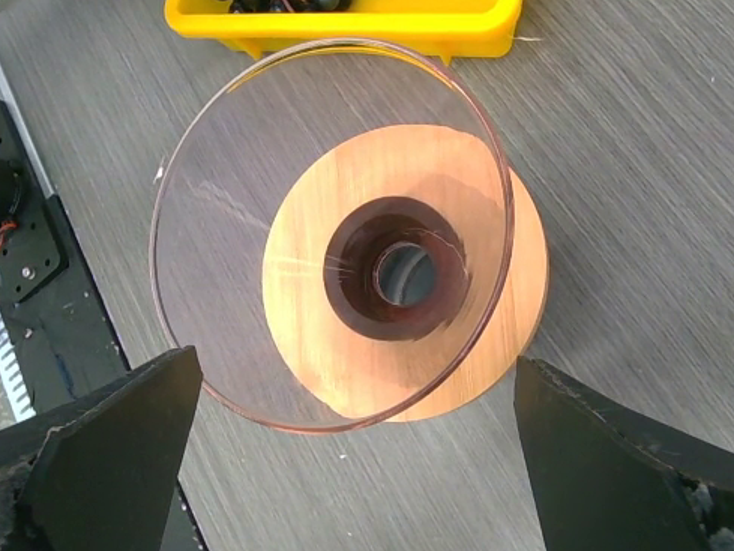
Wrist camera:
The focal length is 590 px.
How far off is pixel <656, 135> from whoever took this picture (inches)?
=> It's about 13.4 in away.
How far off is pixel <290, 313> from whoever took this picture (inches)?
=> It's about 9.8 in away.
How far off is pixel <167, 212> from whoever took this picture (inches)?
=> It's about 7.7 in away.
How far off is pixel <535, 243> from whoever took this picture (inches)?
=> It's about 8.5 in away.
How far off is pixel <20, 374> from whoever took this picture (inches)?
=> It's about 19.8 in away.
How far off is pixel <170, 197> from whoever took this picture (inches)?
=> It's about 7.6 in away.
